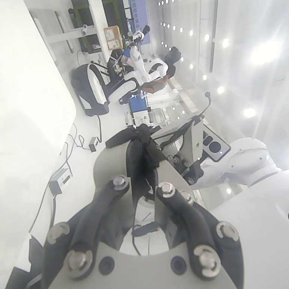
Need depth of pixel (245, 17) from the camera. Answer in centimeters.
Around 414.8 cm.
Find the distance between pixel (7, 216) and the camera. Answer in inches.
I'd say 11.3 in.
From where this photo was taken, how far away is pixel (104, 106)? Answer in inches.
93.2 in, roughly.
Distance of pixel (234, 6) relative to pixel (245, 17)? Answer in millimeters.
Close to 517 mm.
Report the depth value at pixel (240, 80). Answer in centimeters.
About 465.3 cm from the camera.
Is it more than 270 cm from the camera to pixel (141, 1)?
Yes.
